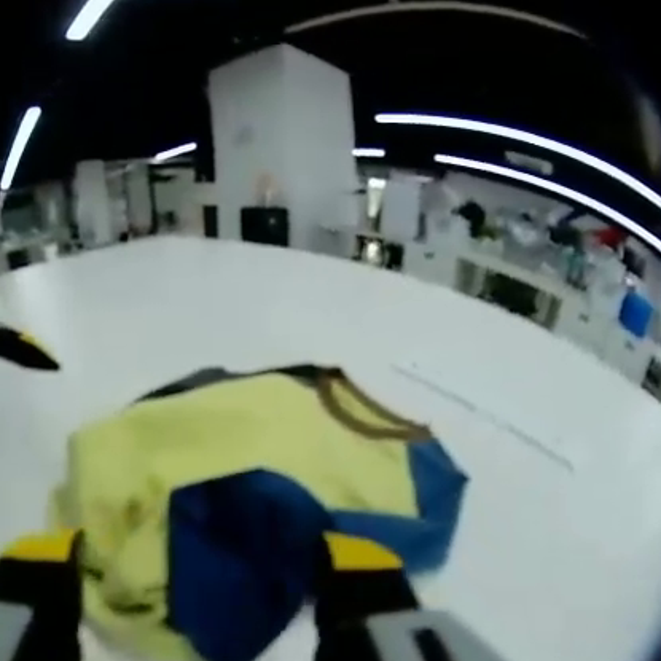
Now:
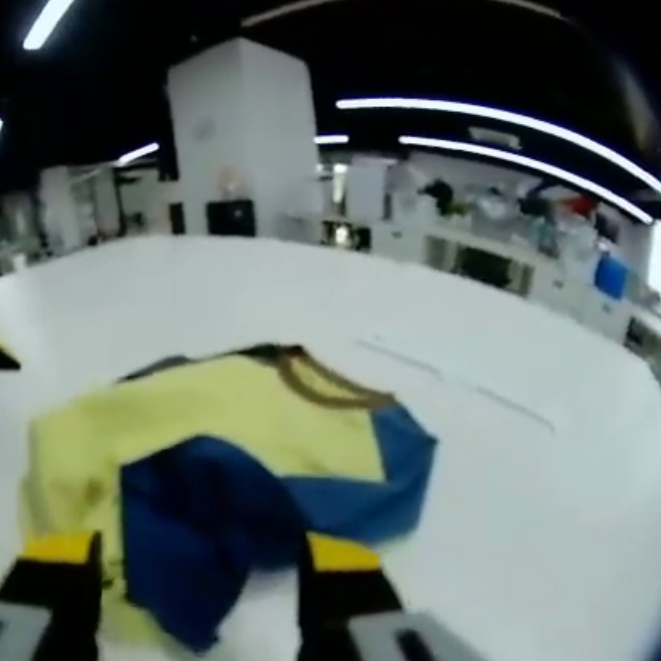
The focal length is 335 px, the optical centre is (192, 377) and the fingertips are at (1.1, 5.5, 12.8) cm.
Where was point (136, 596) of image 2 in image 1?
[177, 622]
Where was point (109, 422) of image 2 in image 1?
[152, 439]
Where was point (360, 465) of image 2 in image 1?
[396, 500]
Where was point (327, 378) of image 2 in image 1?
[366, 405]
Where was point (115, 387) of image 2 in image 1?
[158, 400]
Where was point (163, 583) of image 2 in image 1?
[204, 611]
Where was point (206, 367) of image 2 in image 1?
[247, 384]
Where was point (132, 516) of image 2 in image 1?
[180, 544]
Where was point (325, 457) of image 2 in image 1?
[363, 489]
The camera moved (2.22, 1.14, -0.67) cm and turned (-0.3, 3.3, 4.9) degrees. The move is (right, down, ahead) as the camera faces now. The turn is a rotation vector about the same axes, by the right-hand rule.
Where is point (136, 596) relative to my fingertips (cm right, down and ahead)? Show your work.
Match in image 1: (177, 622)
Lens distortion: too large to triangulate
Estimated depth ≈ 13.4 cm
Right of the camera ≈ -2.7 cm
Down from the camera ≈ 10.5 cm
Offset = (right, down, depth) - fingertips = (-2.7, 10.5, 13.4) - (1.1, 5.5, 12.8) = (-3.8, 5.0, 0.6) cm
Would the fingertips close on that exact spot? no
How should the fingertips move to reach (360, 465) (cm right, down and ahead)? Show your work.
Match in image 1: (396, 500)
Lens distortion: too large to triangulate
Estimated depth ≈ 22.4 cm
Right of the camera ≈ 12.7 cm
Down from the camera ≈ 6.7 cm
Offset = (right, down, depth) - fingertips = (12.7, 6.7, 22.4) - (1.1, 5.5, 12.8) = (11.6, 1.2, 9.6) cm
Would the fingertips close on that exact spot? no
